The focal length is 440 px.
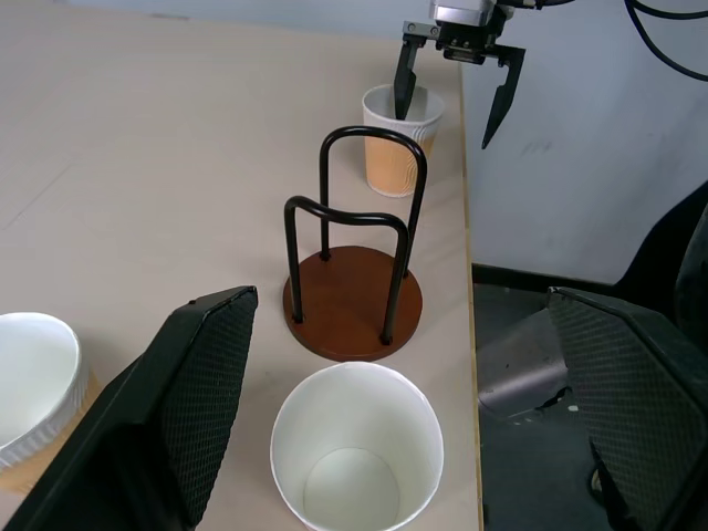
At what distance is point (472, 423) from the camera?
0.279 meters

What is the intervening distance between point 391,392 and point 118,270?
0.253m

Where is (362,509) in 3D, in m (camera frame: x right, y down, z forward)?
(0.005, 0.136, 0.243)

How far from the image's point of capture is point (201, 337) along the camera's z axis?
72 mm

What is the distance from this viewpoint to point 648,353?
6.9 cm

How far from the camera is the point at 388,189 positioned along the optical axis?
1.378 feet

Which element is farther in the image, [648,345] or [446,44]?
[446,44]

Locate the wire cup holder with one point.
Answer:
[352,282]

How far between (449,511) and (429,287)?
16.1 centimetres

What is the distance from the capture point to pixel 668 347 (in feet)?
0.225

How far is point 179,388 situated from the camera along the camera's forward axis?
6.5 cm

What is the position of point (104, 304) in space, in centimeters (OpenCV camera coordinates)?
(-18.7, 2.8, 32.5)

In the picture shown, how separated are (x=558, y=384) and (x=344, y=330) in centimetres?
23.9

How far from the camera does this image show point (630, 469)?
0.074m

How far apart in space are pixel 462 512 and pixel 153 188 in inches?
14.63

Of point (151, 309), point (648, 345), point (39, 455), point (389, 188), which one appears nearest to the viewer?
point (648, 345)

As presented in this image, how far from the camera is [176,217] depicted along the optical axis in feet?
1.271

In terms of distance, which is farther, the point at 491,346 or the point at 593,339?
the point at 491,346
